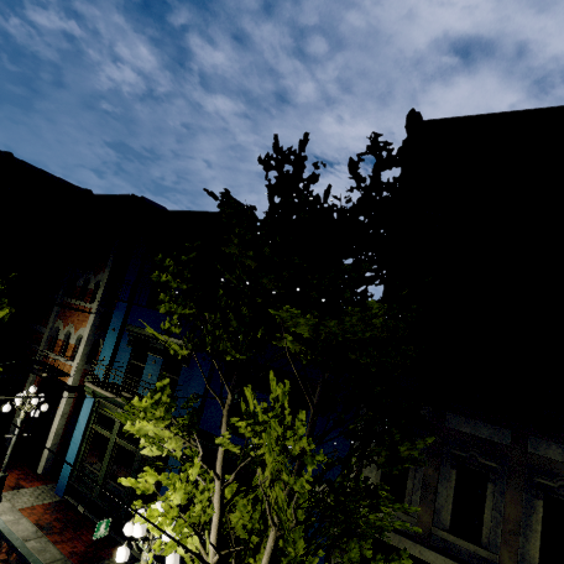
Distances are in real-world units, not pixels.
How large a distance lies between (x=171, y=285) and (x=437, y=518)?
7.87m

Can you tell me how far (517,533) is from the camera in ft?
27.2

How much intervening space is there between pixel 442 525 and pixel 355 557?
3018 mm

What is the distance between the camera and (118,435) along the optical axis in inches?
575

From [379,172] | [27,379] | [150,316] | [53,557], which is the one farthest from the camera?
[27,379]

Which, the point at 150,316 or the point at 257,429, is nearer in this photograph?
the point at 257,429

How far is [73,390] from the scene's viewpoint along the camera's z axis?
55.4 feet

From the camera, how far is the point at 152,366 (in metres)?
14.7

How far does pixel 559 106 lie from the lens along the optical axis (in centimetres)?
922

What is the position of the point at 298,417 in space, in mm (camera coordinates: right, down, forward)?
(266, 2104, 6545)

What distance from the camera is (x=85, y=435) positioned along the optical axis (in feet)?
50.4

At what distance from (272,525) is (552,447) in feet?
18.9

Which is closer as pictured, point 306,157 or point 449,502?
point 306,157

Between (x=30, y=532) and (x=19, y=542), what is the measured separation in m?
0.60

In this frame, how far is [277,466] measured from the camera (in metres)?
6.83

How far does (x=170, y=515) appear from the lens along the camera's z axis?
21.6 ft

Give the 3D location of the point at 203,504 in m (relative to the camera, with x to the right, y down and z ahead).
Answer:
(-1.32, 3.68, 7.05)

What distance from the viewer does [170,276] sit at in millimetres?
6069

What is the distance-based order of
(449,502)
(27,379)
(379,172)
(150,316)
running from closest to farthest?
1. (379,172)
2. (449,502)
3. (150,316)
4. (27,379)

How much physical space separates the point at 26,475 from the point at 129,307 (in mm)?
7439

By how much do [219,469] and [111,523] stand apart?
26.3ft

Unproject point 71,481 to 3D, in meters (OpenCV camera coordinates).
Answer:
(-7.61, 7.07, 15.02)
